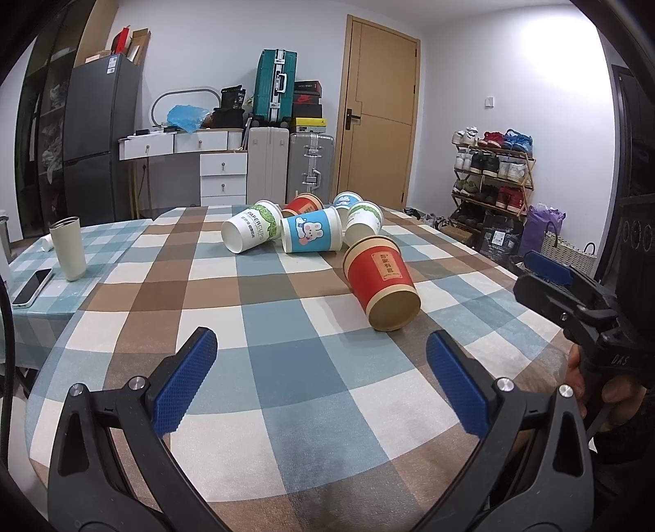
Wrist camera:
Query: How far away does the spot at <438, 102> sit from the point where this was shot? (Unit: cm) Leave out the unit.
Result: 216.1
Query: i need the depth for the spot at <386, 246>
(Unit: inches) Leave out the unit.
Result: 10.4
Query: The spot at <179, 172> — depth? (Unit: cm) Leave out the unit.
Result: 182.0
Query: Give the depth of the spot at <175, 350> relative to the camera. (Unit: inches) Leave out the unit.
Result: 7.2
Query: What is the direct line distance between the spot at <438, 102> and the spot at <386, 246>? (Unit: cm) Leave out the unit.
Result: 281.5
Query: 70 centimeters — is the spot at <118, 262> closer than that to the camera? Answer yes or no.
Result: Yes.
